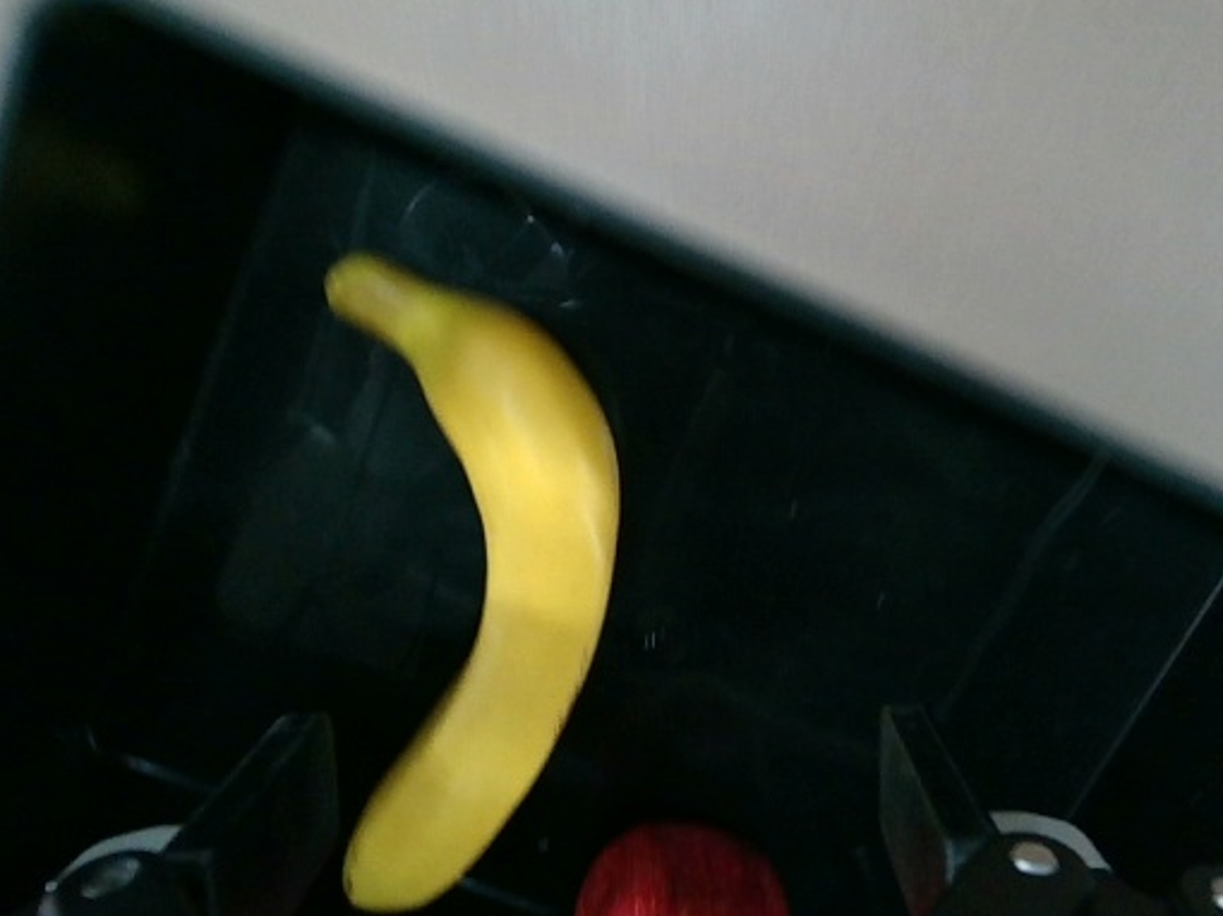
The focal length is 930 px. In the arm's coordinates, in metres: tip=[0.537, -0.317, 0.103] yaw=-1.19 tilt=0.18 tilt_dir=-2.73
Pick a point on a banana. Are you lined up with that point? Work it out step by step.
Banana: pixel (523, 423)
Spot straight below the gripper: (633, 493)
Gap right in the image ≈ -0.025 m
Gap up in the image ≈ 0.032 m
Image right, in the arm's axes = (cos(yaw), sin(yaw)) = (cos(-1.19), sin(-1.19)) = (0.372, -0.928)
Image up, in the arm's axes = (-sin(yaw), cos(yaw)) = (0.928, 0.372)
Move = gap right × image right + gap up × image up = -0.025 × (0.372, -0.928) + 0.032 × (0.928, 0.372) = (0.020, 0.035) m
Target = tip + move = (0.537, -0.317) + (0.020, 0.035) = (0.557, -0.282) m
Distance to move = √(0.020² + 0.035²) = 0.040 m
Lined up (within 0.02 m)? 0.040 ≥ 0.02, so no
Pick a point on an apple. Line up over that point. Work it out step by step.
Apple: pixel (667, 883)
Spot straight below the gripper: (633, 493)
Gap right in the image ≈ 0.007 m
Gap up in the image ≈ -0.103 m
Image right, in the arm's axes = (cos(yaw), sin(yaw)) = (cos(-1.19), sin(-1.19)) = (0.372, -0.928)
Image up, in the arm's axes = (-sin(yaw), cos(yaw)) = (0.928, 0.372)
Move = gap right × image right + gap up × image up = 0.007 × (0.372, -0.928) + (-0.103) × (0.928, 0.372) = (-0.093, -0.045) m
Target = tip + move = (0.537, -0.317) + (-0.093, -0.045) = (0.444, -0.362) m
Distance to move = √((-0.093)² + (-0.045)²) = 0.103 m
Lined up before the move (within 0.02 m)? 0.103 ≥ 0.02, so no
